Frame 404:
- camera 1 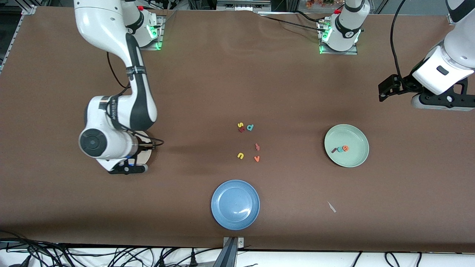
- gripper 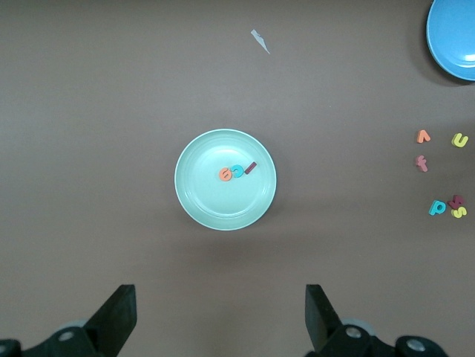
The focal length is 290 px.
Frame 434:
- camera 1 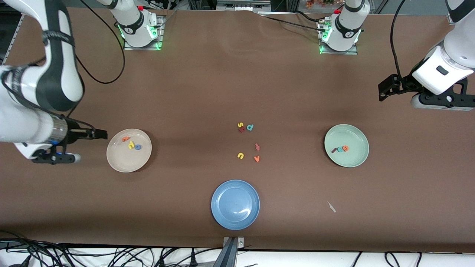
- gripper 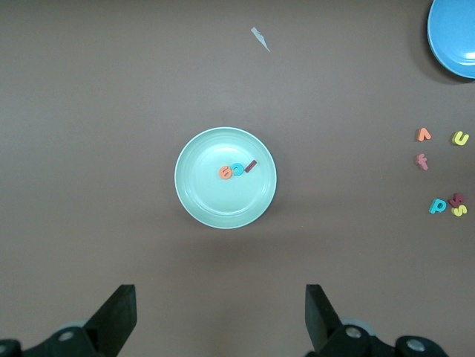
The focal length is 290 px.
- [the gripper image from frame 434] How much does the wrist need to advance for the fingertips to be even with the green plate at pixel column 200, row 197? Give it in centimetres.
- ~41.4 cm
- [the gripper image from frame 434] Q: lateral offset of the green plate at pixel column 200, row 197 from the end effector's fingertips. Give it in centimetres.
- Left by 6.9 cm
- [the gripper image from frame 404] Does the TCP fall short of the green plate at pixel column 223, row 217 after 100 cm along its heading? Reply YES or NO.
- NO
